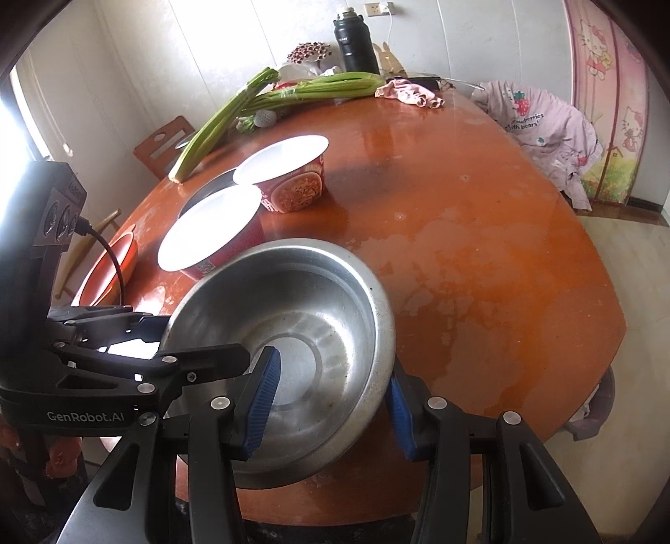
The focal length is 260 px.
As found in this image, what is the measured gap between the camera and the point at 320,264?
5.98 inches

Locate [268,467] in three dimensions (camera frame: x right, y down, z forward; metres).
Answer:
(-0.025, 0.072, 0.082)

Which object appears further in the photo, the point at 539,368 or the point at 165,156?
the point at 165,156

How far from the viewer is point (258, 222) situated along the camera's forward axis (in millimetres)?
198

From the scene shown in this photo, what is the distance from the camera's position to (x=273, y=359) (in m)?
0.111

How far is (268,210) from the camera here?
11.04 inches

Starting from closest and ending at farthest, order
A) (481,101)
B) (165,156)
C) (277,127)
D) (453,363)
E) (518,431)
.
(518,431)
(453,363)
(277,127)
(481,101)
(165,156)

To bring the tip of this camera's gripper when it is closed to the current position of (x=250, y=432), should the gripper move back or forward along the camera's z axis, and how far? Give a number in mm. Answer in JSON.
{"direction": "back", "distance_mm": 60}

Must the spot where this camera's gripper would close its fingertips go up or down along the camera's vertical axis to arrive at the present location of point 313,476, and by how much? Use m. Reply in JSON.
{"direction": "down", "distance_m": 0.067}

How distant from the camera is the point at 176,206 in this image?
1.315 feet

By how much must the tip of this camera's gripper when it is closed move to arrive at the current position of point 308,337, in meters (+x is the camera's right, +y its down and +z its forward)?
(-0.015, -0.004, 0.032)

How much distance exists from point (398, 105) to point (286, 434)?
600mm

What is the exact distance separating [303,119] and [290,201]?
1.314 ft

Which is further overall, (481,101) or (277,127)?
(481,101)

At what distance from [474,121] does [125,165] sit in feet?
5.079

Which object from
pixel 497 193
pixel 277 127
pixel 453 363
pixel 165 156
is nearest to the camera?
pixel 453 363

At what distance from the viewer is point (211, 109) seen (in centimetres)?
104.4

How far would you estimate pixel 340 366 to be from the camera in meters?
0.144

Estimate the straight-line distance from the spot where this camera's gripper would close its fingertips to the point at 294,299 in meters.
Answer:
0.056

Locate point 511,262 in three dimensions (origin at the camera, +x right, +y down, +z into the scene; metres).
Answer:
(0.137, -0.018, 0.160)

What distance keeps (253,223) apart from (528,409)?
0.221m

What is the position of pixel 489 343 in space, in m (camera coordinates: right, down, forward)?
(0.096, 0.034, 0.132)

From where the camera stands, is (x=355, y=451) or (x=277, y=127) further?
(x=277, y=127)

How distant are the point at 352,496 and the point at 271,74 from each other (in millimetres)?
816

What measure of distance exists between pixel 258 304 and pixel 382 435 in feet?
0.381

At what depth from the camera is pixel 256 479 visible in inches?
3.06

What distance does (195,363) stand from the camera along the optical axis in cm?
10.8
